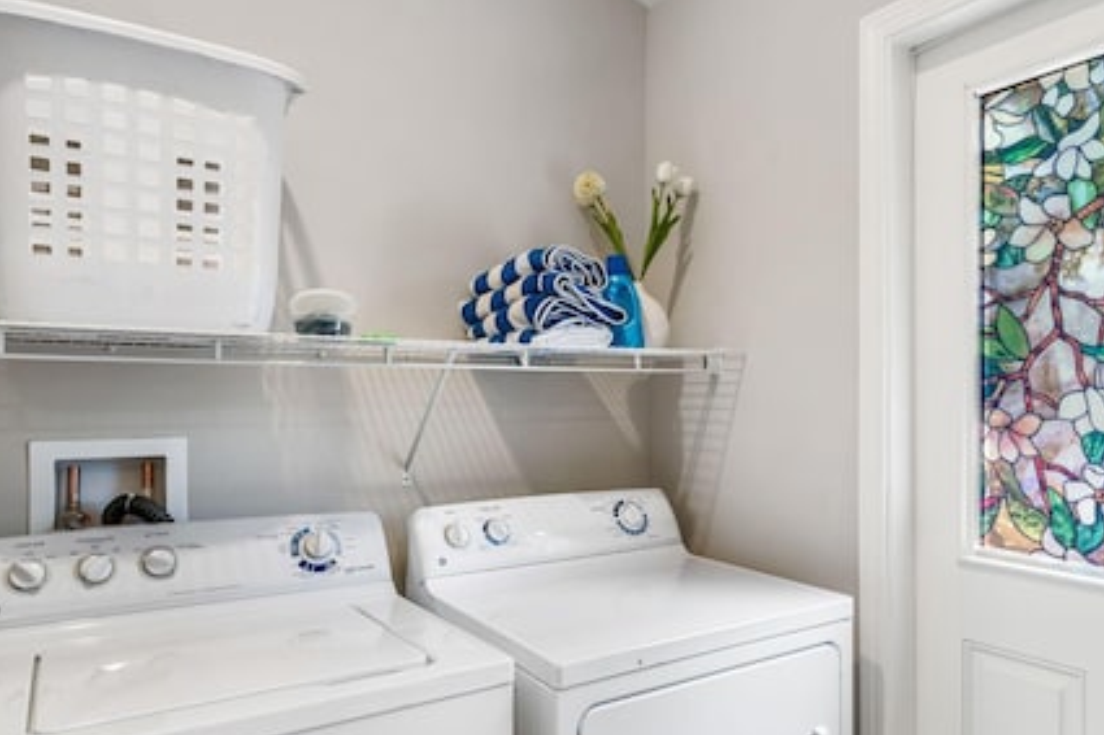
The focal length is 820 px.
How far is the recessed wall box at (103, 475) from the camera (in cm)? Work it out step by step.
Endpoints: (27, 486), (188, 482)
Real size: about 32.1 cm
Size in pixels = sqrt((188 - 27)^2 + (486 - 482)^2) = 161 px
Distance from the camera = focal length * real size / size in pixels = 820 * 32.1 / 161 = 163.5 cm
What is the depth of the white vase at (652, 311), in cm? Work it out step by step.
Endpoints: (641, 282), (653, 348)
Real size: about 17.3 cm
Size in pixels = sqrt((653 - 641)^2 + (348 - 282)^2) = 67 px
Distance from the camera = focal length * real size / size in pixels = 820 * 17.3 / 67 = 211.7 cm
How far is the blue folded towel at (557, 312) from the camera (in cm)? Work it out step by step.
Endpoints: (467, 324), (627, 312)
Real size: about 35.8 cm
Size in pixels = sqrt((627 - 467)^2 + (324 - 312)^2) = 160 px
Distance from the camera = focal length * real size / size in pixels = 820 * 35.8 / 160 = 183.5 cm
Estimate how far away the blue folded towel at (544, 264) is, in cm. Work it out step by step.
Endpoints: (470, 283), (600, 264)
Real size: about 29.6 cm
Size in pixels = sqrt((600 - 470)^2 + (283 - 264)^2) = 131 px
Distance from the camera = focal length * real size / size in pixels = 820 * 29.6 / 131 = 185.3 cm
